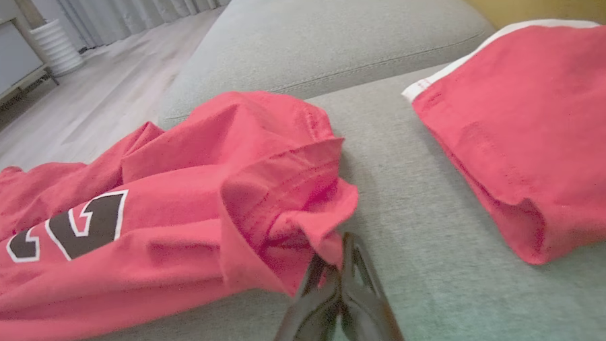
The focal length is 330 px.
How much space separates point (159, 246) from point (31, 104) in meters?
2.989

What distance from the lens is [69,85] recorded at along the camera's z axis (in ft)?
8.578

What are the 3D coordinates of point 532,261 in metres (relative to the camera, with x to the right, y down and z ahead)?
(0.098, 0.038, 0.129)

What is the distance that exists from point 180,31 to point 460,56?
2960 millimetres

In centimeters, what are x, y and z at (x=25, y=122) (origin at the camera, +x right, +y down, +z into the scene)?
(-165.3, -27.7, 215.6)

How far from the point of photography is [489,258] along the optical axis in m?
0.139

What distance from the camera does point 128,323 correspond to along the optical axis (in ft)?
0.502

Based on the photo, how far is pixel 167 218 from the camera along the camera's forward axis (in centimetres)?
17.2

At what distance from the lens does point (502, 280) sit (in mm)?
129

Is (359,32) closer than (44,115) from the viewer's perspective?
Yes

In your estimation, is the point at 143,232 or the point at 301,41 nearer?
the point at 143,232

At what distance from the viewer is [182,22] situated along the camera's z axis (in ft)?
10.757

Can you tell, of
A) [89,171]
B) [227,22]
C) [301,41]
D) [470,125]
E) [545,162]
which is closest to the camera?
[545,162]

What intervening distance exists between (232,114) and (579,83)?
7.46 inches

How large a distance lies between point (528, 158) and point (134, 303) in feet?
0.629

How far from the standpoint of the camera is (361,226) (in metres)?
0.174

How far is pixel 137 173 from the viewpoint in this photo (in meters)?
0.215

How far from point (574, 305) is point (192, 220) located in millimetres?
171

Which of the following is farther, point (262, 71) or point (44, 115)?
point (44, 115)

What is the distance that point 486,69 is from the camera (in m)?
0.197

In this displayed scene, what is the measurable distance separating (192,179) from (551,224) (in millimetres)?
165

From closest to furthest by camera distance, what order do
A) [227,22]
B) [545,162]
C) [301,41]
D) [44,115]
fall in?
[545,162] < [301,41] < [227,22] < [44,115]

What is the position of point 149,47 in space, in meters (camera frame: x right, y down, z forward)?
(-1.177, -0.935, 2.818)
